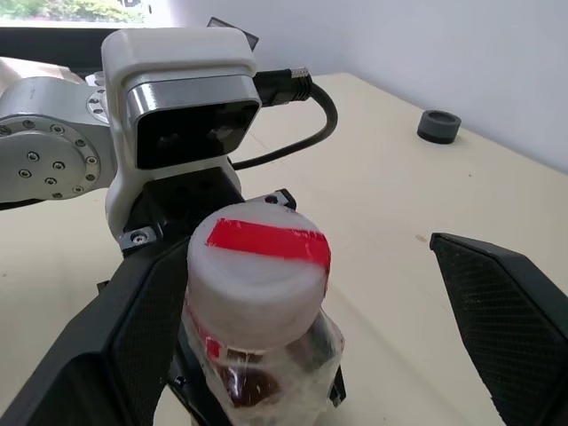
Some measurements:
Quick one: the point at (154, 222) or the point at (174, 342), which is farther out from the camera? Reply in plain English.
Between the point at (174, 342) and the point at (154, 222), the object deeper in the scene is the point at (154, 222).

How far is the point at (544, 338) from where the picture was taken? Reply in plain English.
The point at (544, 338) appears at a camera distance of 61 millimeters.

Estimate the camera's range to the point at (252, 343). Reply in plain English.
The distance from the camera to the point at (252, 343) is 99 millimeters.

